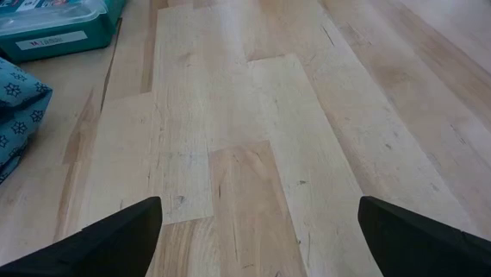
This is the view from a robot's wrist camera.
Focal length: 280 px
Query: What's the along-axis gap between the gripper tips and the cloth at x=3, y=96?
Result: 3.8 inches
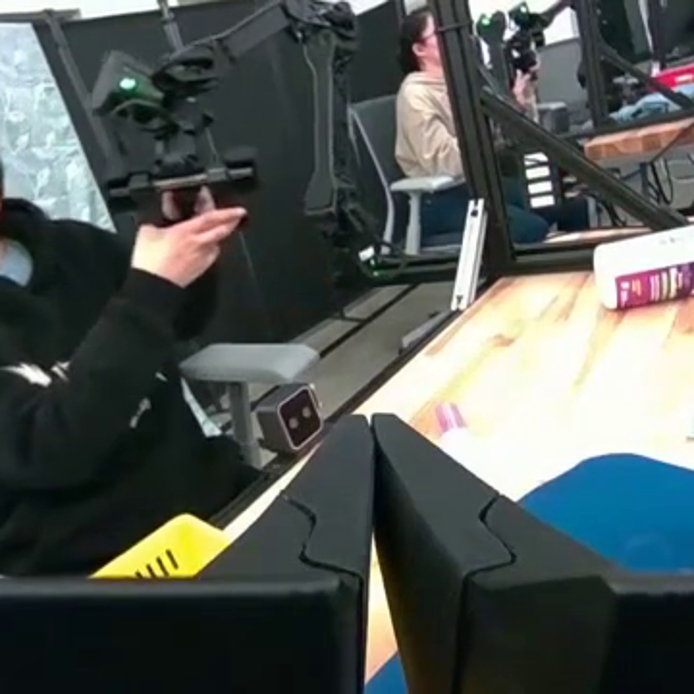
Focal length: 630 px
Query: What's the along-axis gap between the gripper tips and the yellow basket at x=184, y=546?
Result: 8.3 inches
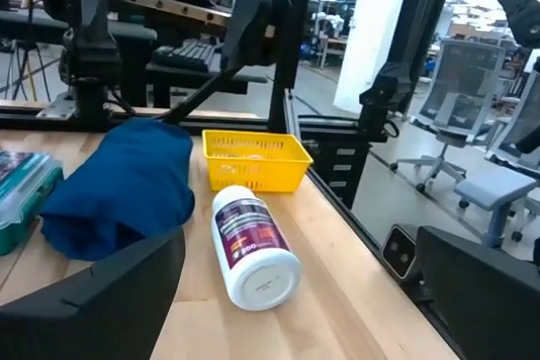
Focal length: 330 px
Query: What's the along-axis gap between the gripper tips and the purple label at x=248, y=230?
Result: 6.2 inches
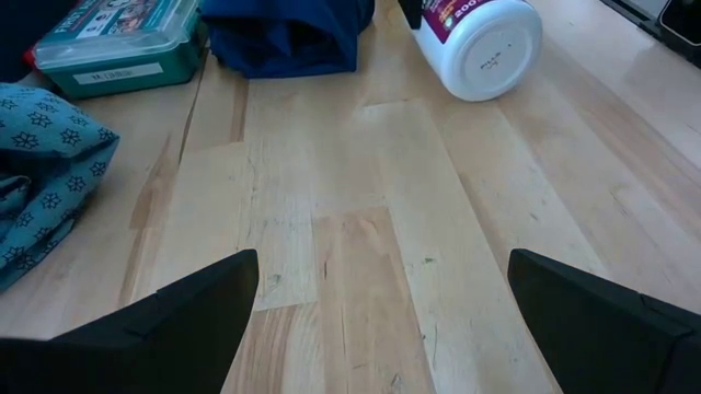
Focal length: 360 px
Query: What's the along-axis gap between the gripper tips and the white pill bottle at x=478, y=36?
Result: 5.0 inches
